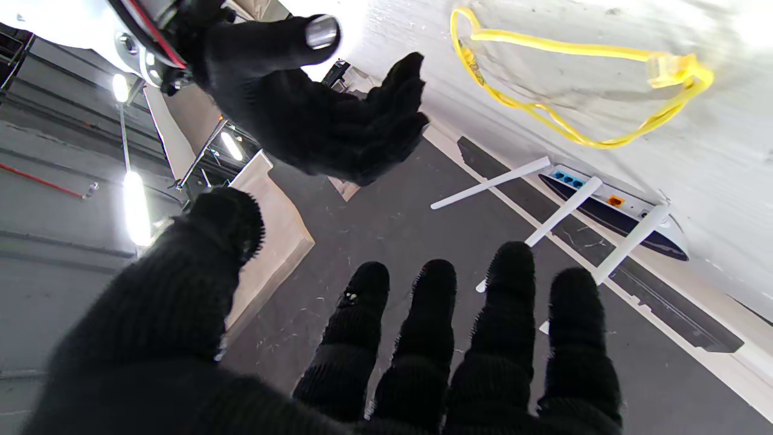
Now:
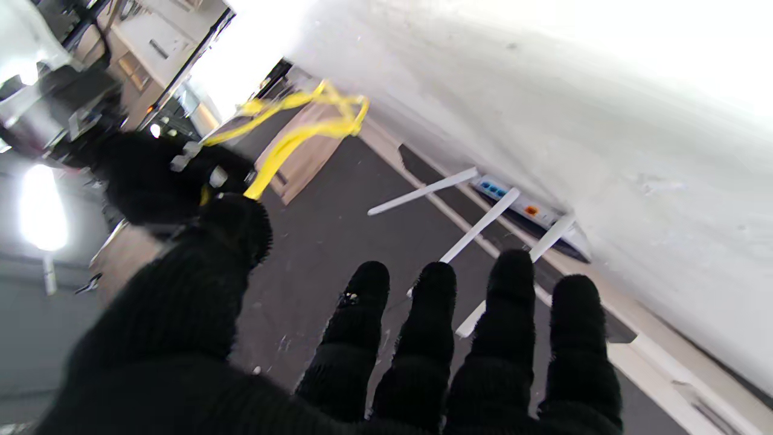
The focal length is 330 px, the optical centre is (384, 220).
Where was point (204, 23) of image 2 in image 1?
hidden
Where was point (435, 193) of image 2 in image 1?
[499, 187]
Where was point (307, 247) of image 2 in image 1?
[366, 243]
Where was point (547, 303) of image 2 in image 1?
[629, 305]
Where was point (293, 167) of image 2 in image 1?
hidden
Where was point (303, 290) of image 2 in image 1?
hidden
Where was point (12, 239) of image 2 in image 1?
[110, 236]
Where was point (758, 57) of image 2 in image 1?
out of view
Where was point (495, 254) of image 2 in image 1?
[567, 250]
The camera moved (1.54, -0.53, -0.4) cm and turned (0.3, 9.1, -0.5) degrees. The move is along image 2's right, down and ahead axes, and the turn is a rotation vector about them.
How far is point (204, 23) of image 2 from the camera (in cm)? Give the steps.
Same point in image 1: hidden, so can't triangulate
Estimated depth ≈ 182.3 cm
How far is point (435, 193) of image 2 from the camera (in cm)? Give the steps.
Same point in image 1: (499, 187)
Lens distortion: small
With the camera's turn undone = (499, 187) rotated by (-0.3, -9.1, 0.5) degrees = (443, 191)
Shift in x = 443 - 435 = 8 px, too small to triangulate
Estimated depth ≈ 75.2 cm
